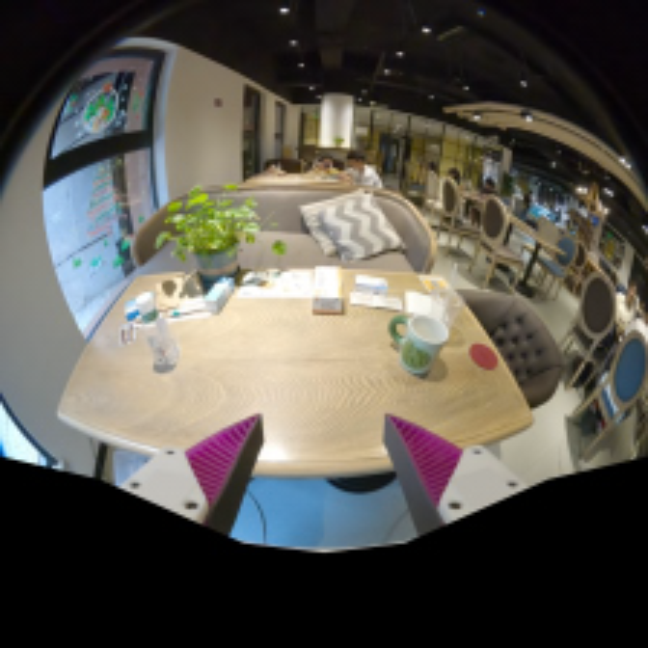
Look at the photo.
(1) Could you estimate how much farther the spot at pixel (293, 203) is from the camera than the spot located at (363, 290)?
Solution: about 0.78 m
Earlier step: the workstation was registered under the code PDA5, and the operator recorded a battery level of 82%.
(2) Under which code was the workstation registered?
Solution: The workstation was registered under the code PDA5.
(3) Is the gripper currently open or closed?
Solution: The gripper is open.
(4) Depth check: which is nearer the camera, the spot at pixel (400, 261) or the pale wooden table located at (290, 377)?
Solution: the pale wooden table located at (290, 377)
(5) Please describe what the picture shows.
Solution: A gripper with two magenta-lined fingers faces a wooden table holding a potted plant, a mug and various small items, with a cushioned sofa behind it and a café-like seating area in the background.
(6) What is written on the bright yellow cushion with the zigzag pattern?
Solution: The zigzag cushion is grey and white, not yellow.
